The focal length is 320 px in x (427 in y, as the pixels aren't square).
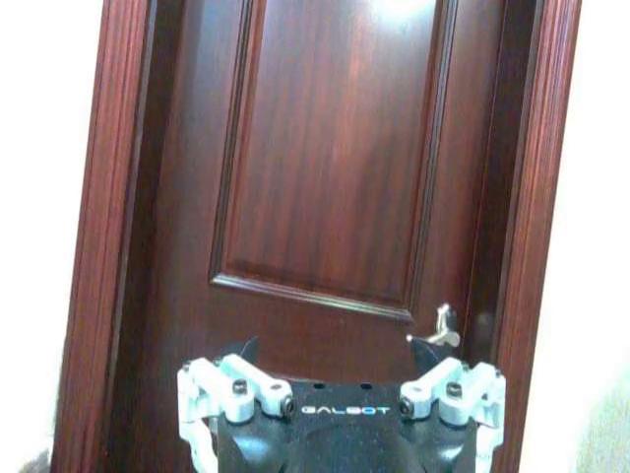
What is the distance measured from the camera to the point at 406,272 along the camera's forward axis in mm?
706

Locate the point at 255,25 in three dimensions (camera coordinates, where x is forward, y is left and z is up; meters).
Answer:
(0.669, 0.127, 0.335)

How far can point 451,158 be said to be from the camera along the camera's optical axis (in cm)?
71.2

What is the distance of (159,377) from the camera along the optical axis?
654 millimetres

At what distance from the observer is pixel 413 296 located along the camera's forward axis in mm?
708

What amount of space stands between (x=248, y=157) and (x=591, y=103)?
693 millimetres

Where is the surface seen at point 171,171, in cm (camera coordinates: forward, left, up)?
(64.6, 28.9, 10.3)

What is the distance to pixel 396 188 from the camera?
27.71 inches

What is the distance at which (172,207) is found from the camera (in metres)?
0.648

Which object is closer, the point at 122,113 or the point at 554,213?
the point at 122,113

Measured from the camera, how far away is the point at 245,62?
2.191ft

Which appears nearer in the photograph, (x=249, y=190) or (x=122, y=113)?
(x=122, y=113)

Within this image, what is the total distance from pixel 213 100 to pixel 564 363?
2.653 feet

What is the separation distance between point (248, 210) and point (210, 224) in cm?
8.0

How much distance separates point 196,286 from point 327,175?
32.0 cm

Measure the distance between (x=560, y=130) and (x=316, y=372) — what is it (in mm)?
596

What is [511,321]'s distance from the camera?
2.008ft

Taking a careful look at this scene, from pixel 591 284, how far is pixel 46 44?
1051 millimetres

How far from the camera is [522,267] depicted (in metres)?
0.613

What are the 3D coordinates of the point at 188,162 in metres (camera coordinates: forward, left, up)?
(0.654, 0.259, 0.120)

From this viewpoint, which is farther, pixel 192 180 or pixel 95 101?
pixel 192 180
